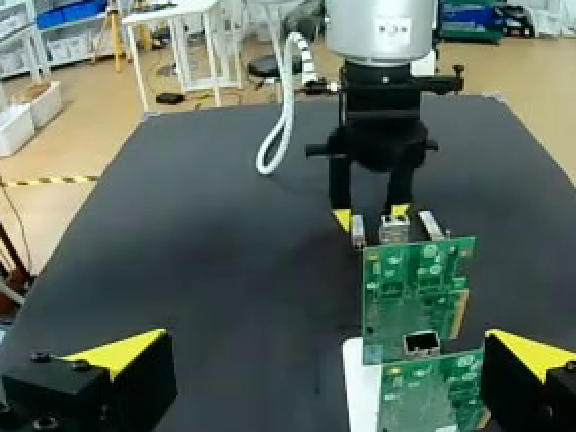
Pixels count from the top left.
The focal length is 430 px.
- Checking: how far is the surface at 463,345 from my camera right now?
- Roughly 33.3 centimeters from the viewpoint.
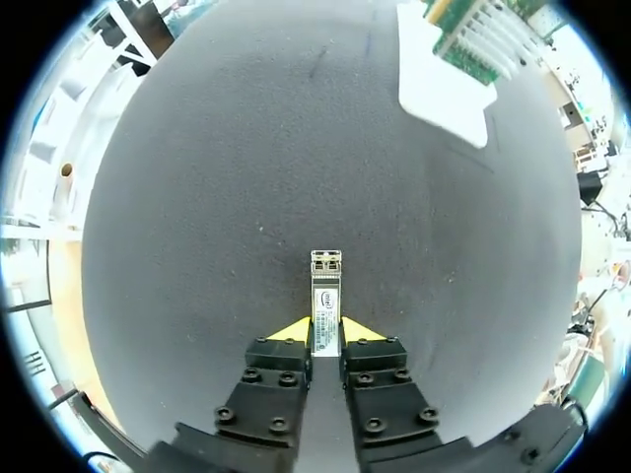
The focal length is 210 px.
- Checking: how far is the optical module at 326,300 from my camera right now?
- Roughly 10.1 centimeters from the viewpoint.
